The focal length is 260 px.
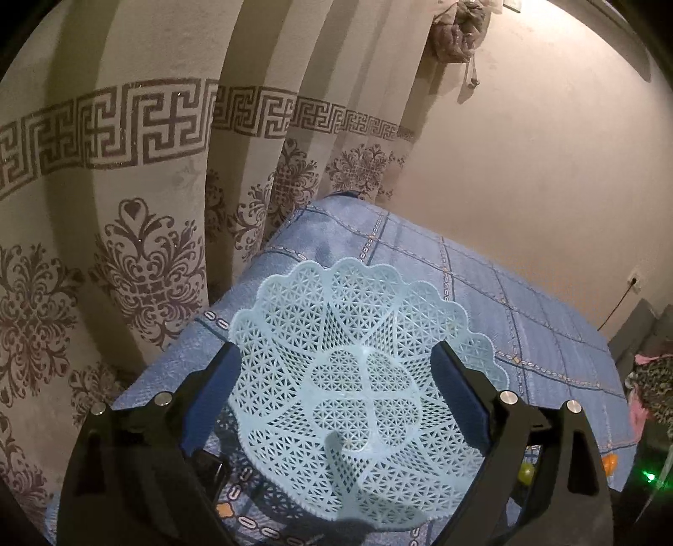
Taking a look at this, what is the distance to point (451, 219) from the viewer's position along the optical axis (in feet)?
3.529

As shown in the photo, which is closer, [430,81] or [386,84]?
[386,84]

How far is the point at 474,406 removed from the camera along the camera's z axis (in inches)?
2.70

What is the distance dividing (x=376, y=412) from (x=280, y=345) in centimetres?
9.3

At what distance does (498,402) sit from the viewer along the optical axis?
2.53 inches

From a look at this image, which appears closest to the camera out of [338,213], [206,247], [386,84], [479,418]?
[479,418]

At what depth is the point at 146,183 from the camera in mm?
116

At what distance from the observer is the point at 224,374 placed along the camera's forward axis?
0.303ft

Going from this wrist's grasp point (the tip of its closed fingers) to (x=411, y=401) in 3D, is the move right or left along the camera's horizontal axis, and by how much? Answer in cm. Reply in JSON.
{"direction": "right", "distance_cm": 6.7}

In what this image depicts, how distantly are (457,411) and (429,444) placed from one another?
0.409 feet

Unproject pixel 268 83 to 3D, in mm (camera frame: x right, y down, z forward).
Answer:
(-58, -171, 178)

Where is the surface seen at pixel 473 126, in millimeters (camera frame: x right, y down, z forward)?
(588, -631, 842)

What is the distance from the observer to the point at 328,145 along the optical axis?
0.386m

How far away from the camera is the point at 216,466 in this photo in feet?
0.391

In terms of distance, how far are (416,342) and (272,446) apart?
165mm

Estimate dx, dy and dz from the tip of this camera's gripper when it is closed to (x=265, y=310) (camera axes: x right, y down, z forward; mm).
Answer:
(-49, -10, 49)

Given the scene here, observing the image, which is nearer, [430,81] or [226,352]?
[226,352]

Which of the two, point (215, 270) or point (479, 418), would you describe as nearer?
point (479, 418)

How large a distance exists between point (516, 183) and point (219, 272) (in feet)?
3.853

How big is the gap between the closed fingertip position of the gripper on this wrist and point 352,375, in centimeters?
9.1

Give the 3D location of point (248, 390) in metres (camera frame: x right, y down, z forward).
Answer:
(-0.052, 0.070, 0.141)

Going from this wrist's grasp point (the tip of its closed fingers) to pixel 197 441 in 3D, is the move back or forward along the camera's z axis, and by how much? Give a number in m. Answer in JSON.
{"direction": "back", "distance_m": 0.068}

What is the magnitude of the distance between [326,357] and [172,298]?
137 mm

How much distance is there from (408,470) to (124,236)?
25.4 centimetres

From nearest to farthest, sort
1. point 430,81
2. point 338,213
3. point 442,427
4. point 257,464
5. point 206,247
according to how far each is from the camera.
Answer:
1. point 257,464
2. point 442,427
3. point 206,247
4. point 338,213
5. point 430,81

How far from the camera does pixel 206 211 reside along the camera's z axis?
0.854 ft

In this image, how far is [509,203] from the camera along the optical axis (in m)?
0.927
